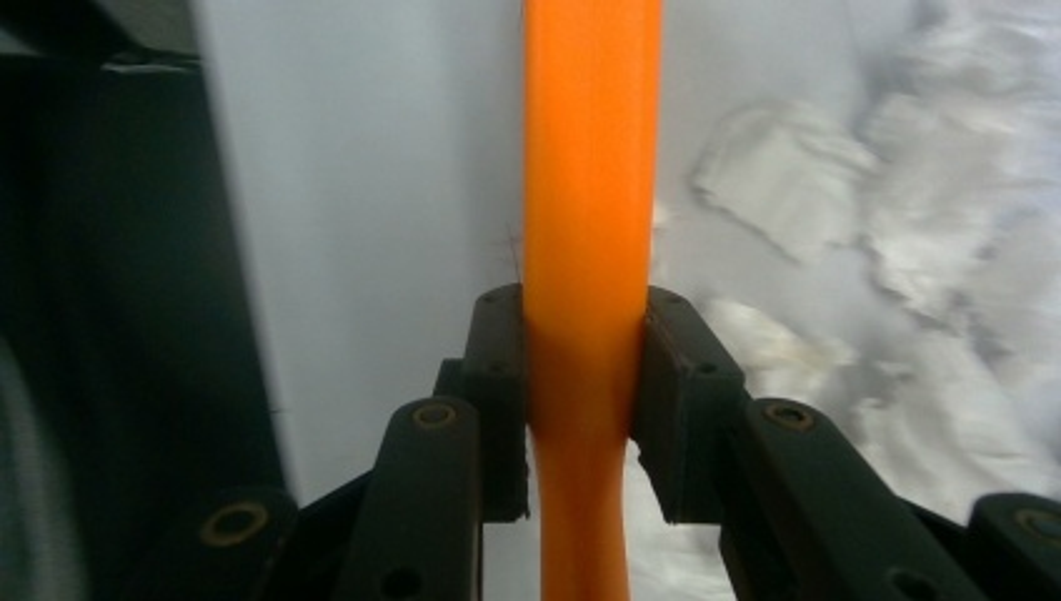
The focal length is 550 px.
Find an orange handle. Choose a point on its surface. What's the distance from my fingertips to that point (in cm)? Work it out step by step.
Where the fingertips would meet: pixel (572, 331), depth ~ 11.2 cm
Orange handle: pixel (591, 36), depth ~ 7.9 cm
Ahead = object depth - fingertip depth = 7.9 - 11.2 = -3.3 cm
Right of the fingertips ~ 0.0 cm
Down from the fingertips ~ -4.5 cm
Straight-line distance = sqrt(ahead**2 + right**2 + down**2) = sqrt((-3.3)**2 + 0.0**2 + (-4.5)**2) = 5.6 cm
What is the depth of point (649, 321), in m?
0.093
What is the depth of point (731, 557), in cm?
7.5
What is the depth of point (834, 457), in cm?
6.3
